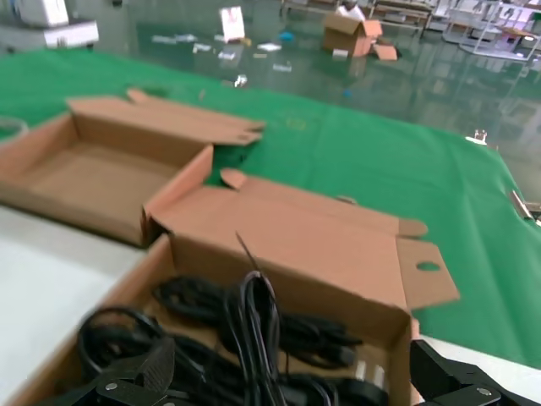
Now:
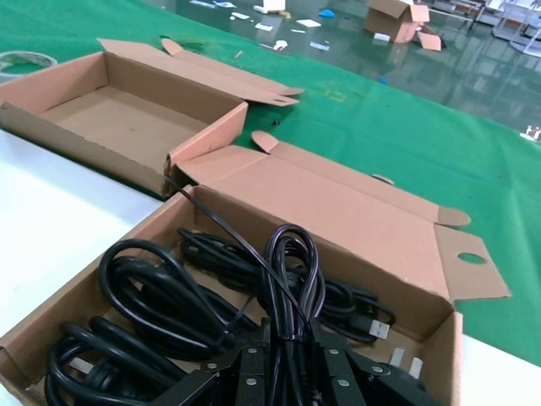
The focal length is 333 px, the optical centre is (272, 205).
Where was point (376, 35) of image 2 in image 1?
[335, 52]
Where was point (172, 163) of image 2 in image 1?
[148, 215]
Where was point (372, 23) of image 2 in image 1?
[329, 41]
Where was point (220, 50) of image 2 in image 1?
[183, 92]
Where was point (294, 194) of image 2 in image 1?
[263, 229]
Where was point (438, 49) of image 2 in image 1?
[394, 58]
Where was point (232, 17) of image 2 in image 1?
[194, 49]
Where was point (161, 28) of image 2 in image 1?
[125, 78]
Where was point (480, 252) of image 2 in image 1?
[436, 259]
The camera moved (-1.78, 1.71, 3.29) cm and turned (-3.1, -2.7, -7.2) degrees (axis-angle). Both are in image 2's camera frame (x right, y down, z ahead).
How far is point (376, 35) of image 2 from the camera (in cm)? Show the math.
In image 1: (335, 52)
Lens distortion: small
Without the rotation = (335, 52) rotated by (3.1, 2.7, 7.2) degrees = (374, 38)
Shift in y = 38 - 35 = 3 px, too small to triangulate
Estimated depth ≈ 390.3 cm
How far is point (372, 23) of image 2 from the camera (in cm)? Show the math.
In image 1: (329, 41)
Lens distortion: small
Without the rotation = (329, 41) rotated by (3.1, 2.7, 7.2) degrees = (369, 26)
Shift in x = 369 - 372 = -3 px, too small to triangulate
Estimated depth ≈ 387.3 cm
